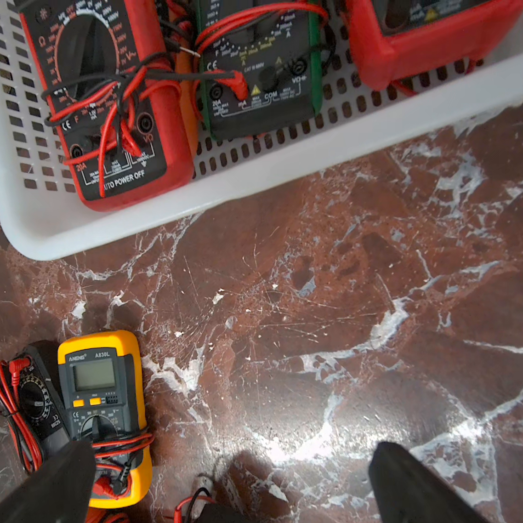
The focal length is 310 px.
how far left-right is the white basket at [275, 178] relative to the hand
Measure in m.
0.019 to the right
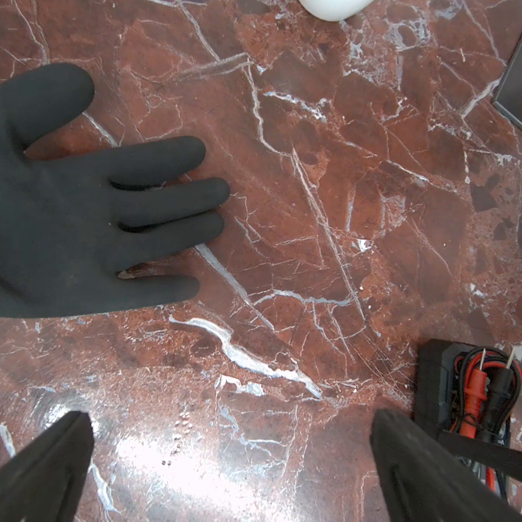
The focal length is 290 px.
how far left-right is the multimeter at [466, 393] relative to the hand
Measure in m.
0.161 to the right
